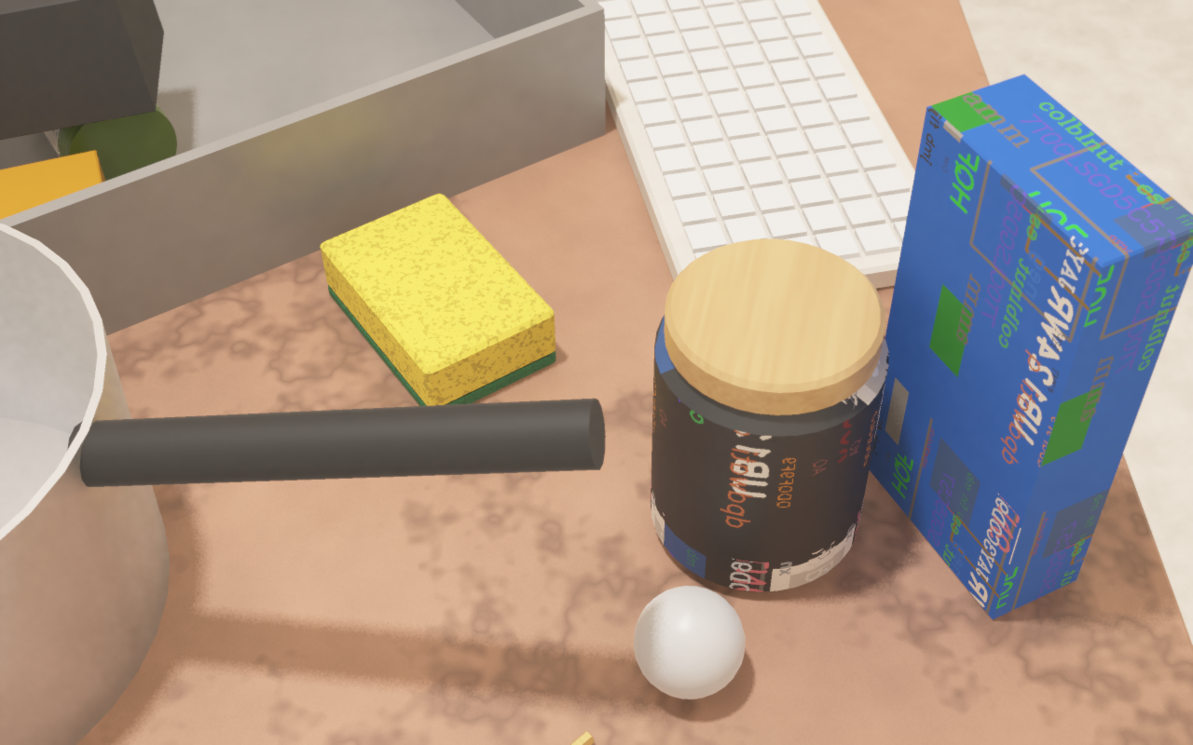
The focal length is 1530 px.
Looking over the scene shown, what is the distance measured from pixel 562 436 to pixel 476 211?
30.7cm

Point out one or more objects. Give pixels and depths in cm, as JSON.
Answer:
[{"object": "jar", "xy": [765, 412], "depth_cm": 51.0}, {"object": "box", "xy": [1021, 336], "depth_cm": 49.4}]

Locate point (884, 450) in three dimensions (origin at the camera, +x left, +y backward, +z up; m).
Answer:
(-0.114, -0.608, -0.031)

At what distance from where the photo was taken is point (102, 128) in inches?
28.07

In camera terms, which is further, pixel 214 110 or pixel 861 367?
pixel 214 110

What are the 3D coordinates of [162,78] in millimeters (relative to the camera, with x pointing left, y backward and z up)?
(231, -813, 156)

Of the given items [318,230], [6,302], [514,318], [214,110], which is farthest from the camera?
[214,110]

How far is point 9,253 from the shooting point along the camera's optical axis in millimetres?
567

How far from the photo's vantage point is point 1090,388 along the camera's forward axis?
1.607ft

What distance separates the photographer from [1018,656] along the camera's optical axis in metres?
0.564

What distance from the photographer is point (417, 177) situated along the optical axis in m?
0.728

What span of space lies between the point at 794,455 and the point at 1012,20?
176.9 cm

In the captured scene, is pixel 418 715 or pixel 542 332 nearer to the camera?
pixel 418 715

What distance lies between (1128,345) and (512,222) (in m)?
0.333

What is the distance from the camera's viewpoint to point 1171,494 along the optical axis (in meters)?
1.548

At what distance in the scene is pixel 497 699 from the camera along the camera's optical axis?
0.554 meters

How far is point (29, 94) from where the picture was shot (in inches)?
26.85

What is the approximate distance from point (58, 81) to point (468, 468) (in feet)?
1.097
